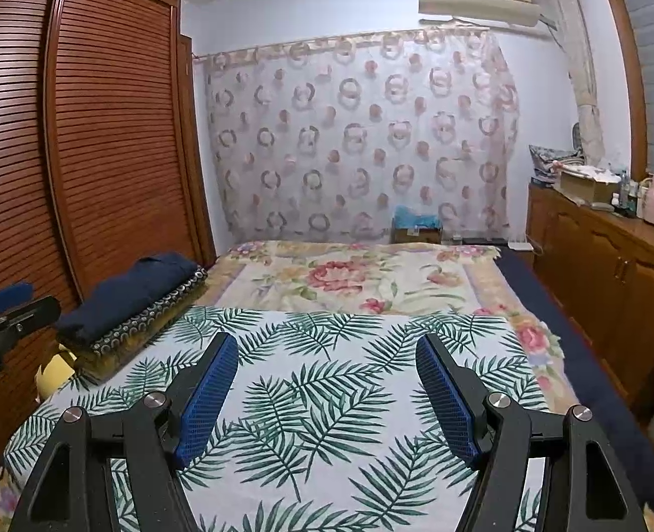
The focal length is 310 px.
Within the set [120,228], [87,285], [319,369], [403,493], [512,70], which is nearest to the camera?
[403,493]

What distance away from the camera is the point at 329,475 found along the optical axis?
0.25 m

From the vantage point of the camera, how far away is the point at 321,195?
7.012ft

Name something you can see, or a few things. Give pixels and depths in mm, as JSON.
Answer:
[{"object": "slatted wooden wardrobe", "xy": [79, 142], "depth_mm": 682}, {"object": "palm-leaf sheet", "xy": [330, 418], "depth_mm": 316}, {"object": "dark navy garment", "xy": [134, 293], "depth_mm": 430}, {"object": "box", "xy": [417, 232], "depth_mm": 1884}]

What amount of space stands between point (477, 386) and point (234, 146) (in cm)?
232.4

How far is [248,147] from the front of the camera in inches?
82.31

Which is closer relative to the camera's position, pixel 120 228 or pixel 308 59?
pixel 120 228

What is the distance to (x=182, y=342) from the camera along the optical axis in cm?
45.7

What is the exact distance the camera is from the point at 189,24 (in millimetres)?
1728

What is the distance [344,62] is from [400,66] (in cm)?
37.2

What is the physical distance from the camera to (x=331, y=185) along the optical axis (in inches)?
82.80

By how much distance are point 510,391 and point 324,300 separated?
2.666 feet

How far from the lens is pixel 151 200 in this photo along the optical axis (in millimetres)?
1080

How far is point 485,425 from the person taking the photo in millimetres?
70

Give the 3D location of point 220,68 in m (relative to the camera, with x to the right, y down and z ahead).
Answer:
(-0.780, -1.439, 1.870)

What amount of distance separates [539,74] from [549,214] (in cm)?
100.6

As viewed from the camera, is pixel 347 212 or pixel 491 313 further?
pixel 347 212

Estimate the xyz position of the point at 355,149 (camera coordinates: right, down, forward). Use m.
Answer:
(0.186, -0.771, 1.985)
